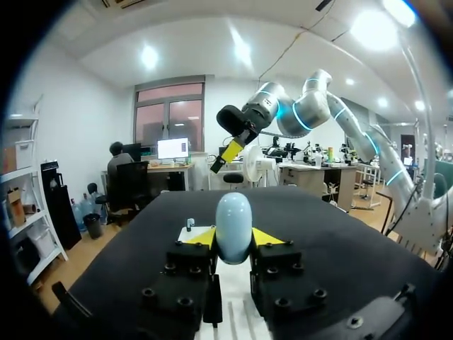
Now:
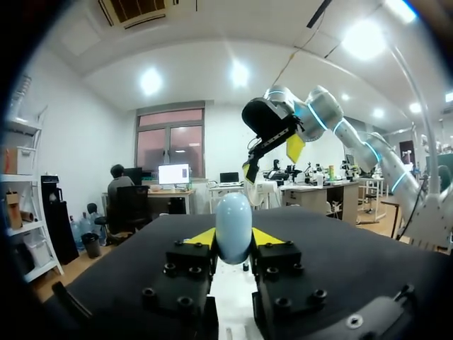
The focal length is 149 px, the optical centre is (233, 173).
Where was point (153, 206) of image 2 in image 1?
[152, 181]
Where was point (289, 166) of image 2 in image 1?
[288, 144]
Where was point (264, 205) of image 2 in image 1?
[262, 180]
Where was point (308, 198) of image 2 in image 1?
[306, 177]
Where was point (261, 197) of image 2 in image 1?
[259, 174]
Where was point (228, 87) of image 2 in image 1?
[230, 63]
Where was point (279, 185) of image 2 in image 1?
[277, 162]
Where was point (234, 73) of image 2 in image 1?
[236, 49]
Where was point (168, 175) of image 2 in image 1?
[167, 150]
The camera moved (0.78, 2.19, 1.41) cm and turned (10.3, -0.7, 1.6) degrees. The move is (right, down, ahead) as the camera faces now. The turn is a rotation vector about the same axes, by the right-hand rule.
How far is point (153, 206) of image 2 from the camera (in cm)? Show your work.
Match in image 1: (152, 181)
Lens distortion: too large to triangulate
Depth ≈ 201.0 cm
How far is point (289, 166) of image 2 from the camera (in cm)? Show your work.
Match in image 1: (288, 144)
Lens distortion: small
With the camera's turn undone = (288, 144) rotated by (-10.3, 0.7, -1.6) degrees = (289, 170)
Disparity in y = 170 - 166 = 4 px, too small to triangulate
Depth ≈ 179.2 cm
